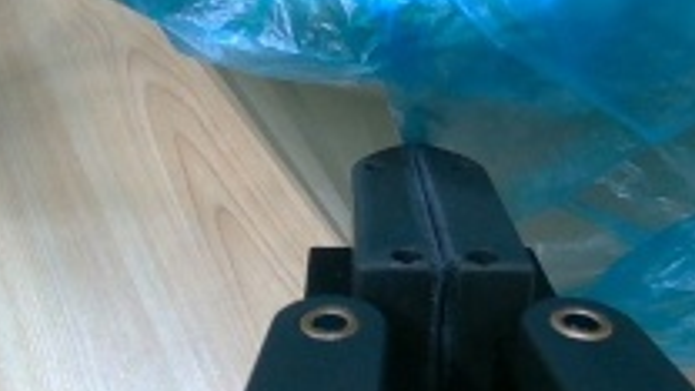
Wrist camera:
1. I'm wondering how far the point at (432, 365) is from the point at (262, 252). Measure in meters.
0.225 m.
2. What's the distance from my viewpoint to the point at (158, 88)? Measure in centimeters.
36.2 cm.
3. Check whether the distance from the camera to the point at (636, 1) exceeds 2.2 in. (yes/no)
Yes.
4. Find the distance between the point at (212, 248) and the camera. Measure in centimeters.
30.8 cm.
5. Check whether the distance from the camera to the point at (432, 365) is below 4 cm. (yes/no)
No.
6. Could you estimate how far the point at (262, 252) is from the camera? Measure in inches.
11.9 in.
